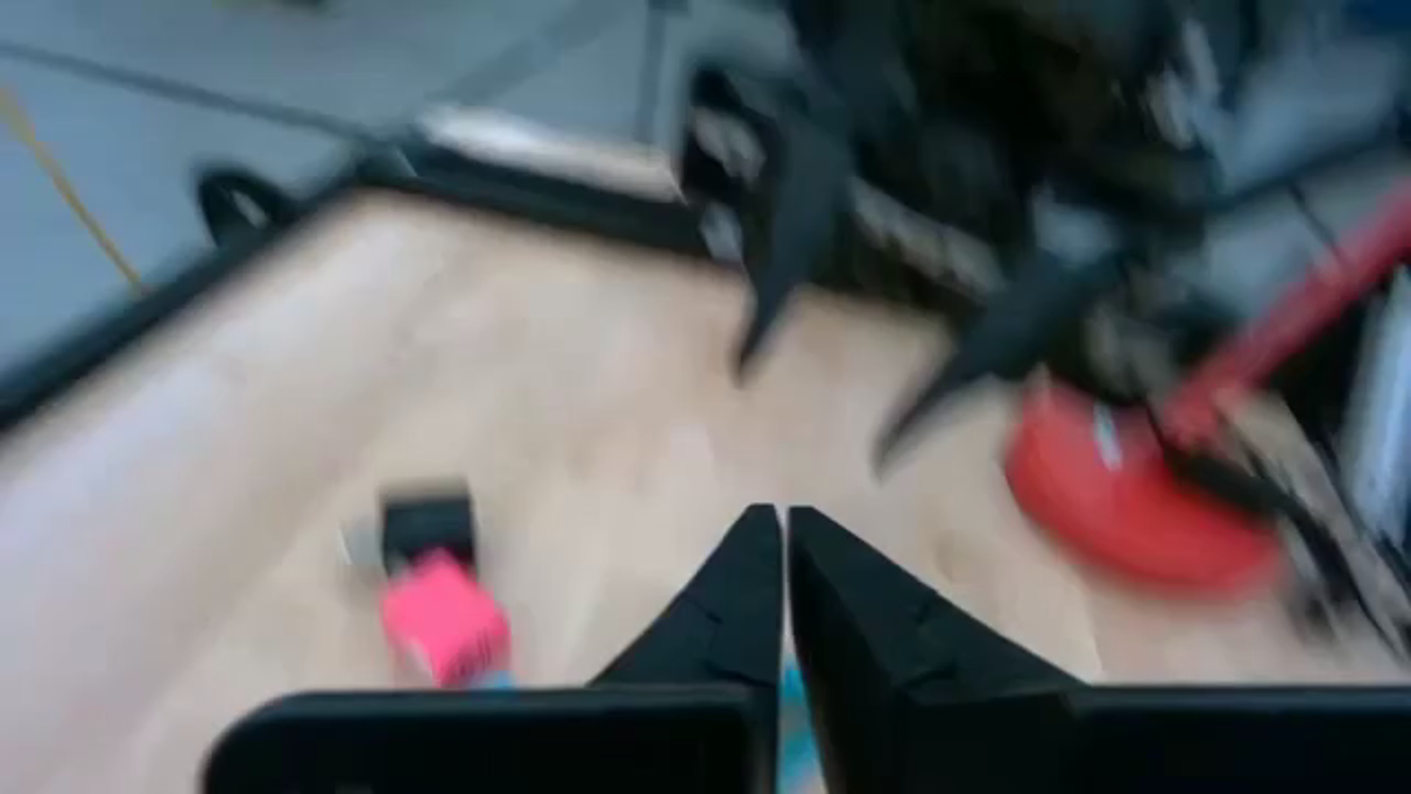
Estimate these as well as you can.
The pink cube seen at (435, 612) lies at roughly 0.271 m from the camera.
